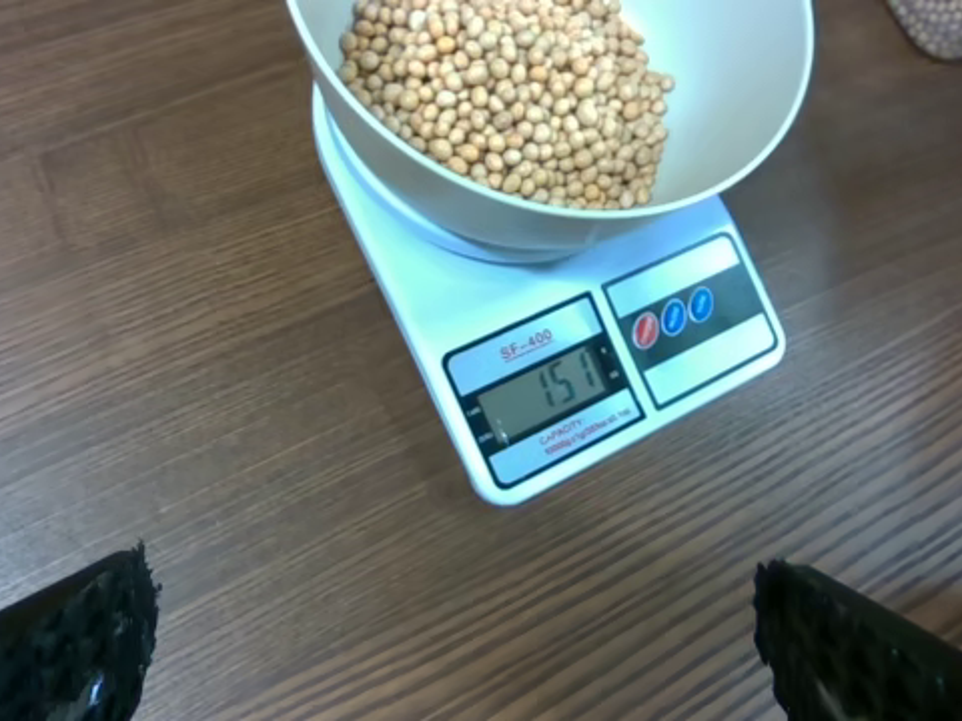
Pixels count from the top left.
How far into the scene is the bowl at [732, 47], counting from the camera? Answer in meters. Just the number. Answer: 0.23
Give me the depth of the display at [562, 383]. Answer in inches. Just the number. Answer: 10
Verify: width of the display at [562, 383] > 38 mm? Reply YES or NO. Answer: NO
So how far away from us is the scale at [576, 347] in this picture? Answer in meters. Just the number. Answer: 0.25
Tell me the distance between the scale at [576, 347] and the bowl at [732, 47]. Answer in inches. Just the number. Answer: 5
